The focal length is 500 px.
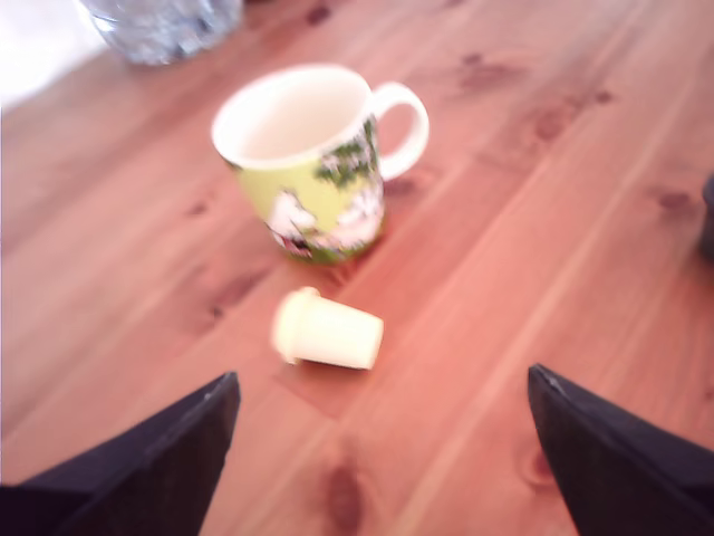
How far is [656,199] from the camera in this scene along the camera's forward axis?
0.270 m

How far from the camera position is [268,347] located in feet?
0.856

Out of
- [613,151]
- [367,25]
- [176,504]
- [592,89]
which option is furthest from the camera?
[367,25]

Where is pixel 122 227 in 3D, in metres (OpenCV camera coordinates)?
(-0.166, -0.032, 0.353)

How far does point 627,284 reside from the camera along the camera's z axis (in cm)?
24.1

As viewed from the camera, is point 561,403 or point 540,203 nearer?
point 561,403

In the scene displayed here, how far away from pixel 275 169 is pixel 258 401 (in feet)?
0.361

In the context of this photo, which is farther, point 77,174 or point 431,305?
point 77,174

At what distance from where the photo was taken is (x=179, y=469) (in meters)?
0.097

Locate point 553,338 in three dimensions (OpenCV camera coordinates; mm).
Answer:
(88, 30, 231)

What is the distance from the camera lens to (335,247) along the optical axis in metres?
0.278

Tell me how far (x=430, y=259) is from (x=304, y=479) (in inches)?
5.10

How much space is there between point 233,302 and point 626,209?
22.0cm

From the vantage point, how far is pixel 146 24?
1.571ft

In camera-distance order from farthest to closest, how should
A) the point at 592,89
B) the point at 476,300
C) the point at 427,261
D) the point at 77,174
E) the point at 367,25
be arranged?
the point at 367,25 > the point at 77,174 > the point at 592,89 > the point at 427,261 > the point at 476,300

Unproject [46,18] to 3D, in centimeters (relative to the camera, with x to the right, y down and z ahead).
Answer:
(-32.7, -26.5, 52.4)

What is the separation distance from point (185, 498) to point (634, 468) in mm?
82

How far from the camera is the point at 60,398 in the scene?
10.54 inches

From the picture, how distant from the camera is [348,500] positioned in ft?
0.670

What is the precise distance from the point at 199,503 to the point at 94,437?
0.176m

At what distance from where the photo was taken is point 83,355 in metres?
0.284

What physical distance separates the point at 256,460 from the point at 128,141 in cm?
32.0

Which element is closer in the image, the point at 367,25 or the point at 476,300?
the point at 476,300
